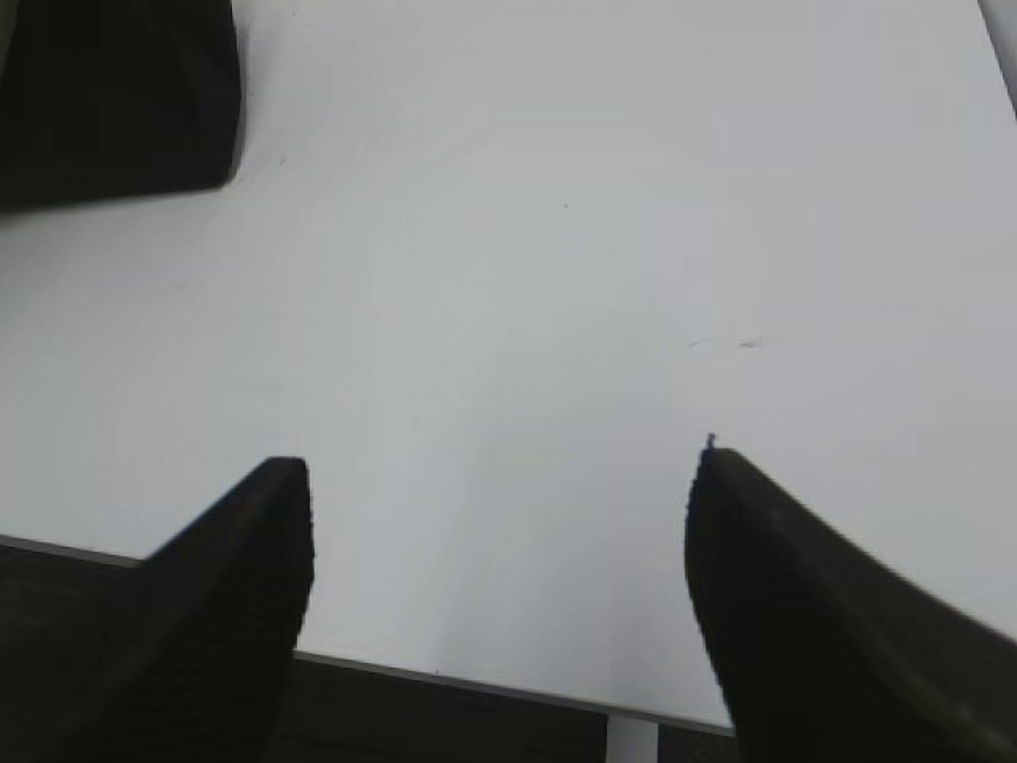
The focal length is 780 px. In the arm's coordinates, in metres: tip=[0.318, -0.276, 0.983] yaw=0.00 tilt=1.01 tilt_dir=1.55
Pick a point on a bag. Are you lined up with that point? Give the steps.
Bag: pixel (112, 96)
Going straight down, the gripper lands at: (476, 732)
Error right in the image ≈ -0.184 m
Error up in the image ≈ 0.277 m
Image right, in the arm's axes = (cos(yaw), sin(yaw)) = (cos(0.00), sin(0.00)) = (1.000, 0.000)
Image up, in the arm's axes = (-sin(yaw), cos(yaw)) = (0.000, 1.000)
Move = error right × image right + error up × image up = -0.184 × (1.000, 0.000) + 0.277 × (0.000, 1.000) = (-0.184, 0.277) m
Target = tip + move = (0.318, -0.276) + (-0.184, 0.277) = (0.134, 0.001) m
Length of the move = √((-0.184)² + 0.277²) = 0.333 m
Lined up (within 0.02 m)? 0.333 ≥ 0.02, so no
